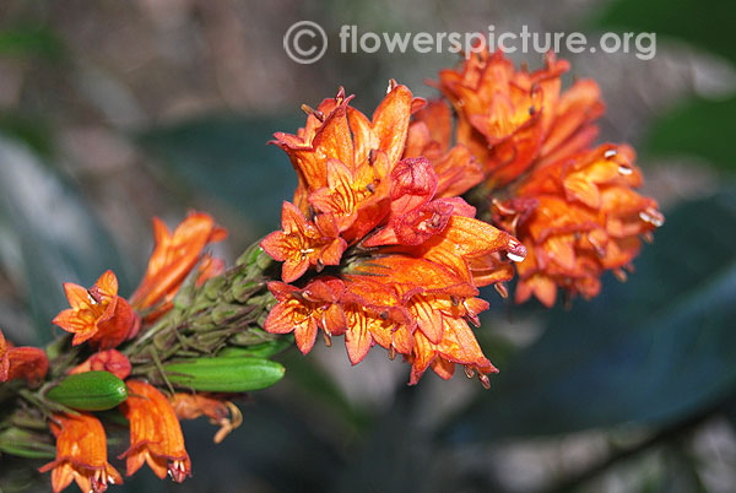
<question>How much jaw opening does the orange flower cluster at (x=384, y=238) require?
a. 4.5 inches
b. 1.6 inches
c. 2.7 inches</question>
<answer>b. 1.6 inches</answer>
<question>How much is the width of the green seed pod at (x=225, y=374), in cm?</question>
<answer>0.7 centimeters</answer>
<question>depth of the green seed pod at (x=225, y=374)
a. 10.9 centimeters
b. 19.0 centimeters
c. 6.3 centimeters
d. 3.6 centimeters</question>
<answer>b. 19.0 centimeters</answer>
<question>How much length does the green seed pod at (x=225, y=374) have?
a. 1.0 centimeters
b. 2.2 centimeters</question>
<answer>b. 2.2 centimeters</answer>
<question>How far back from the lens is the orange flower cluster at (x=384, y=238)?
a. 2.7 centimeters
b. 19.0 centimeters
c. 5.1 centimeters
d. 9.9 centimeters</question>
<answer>b. 19.0 centimeters</answer>
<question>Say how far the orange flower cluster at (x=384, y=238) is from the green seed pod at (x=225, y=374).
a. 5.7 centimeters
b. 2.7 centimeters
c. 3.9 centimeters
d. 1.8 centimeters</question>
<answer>c. 3.9 centimeters</answer>
